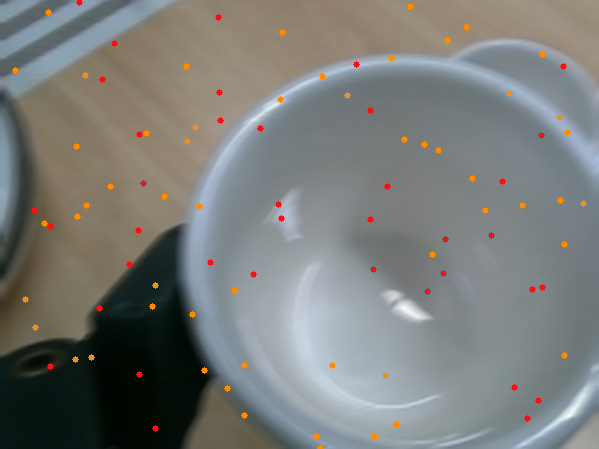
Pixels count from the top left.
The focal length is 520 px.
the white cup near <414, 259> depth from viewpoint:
4 inches
